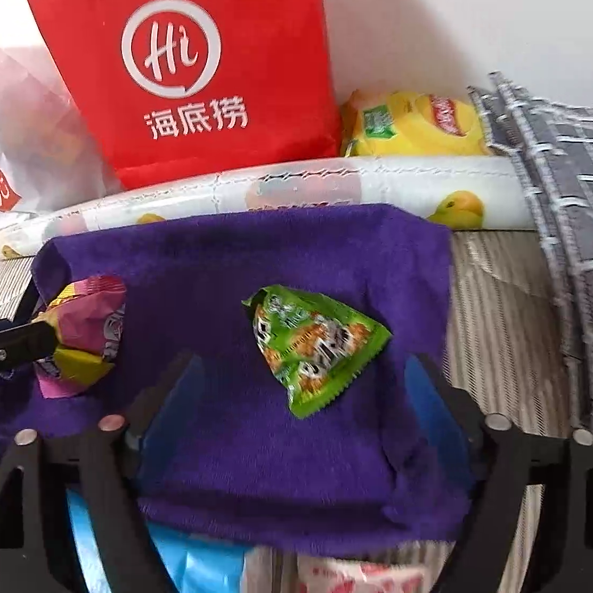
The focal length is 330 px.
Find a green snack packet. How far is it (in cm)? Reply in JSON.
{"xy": [314, 341], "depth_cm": 16.9}
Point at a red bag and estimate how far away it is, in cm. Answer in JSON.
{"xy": [183, 29], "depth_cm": 17.1}
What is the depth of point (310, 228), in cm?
23.2
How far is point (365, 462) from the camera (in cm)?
15.0
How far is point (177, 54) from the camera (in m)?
0.19
